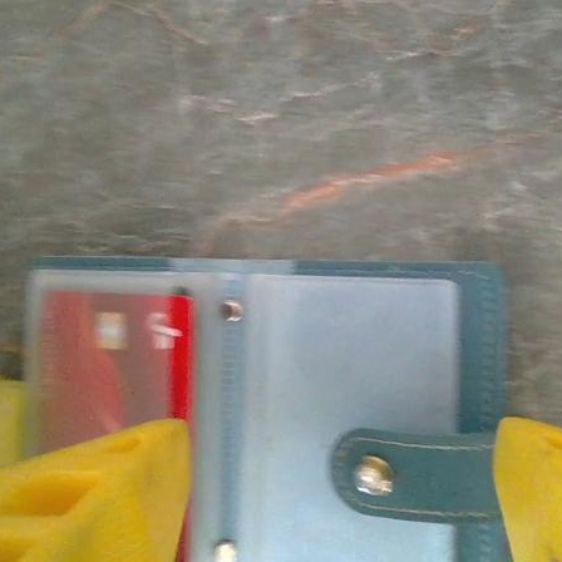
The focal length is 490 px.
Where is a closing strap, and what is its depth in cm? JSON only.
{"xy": [424, 476], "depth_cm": 11.5}
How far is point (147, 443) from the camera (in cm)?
7.9
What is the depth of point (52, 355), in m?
0.150
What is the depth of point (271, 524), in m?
0.139
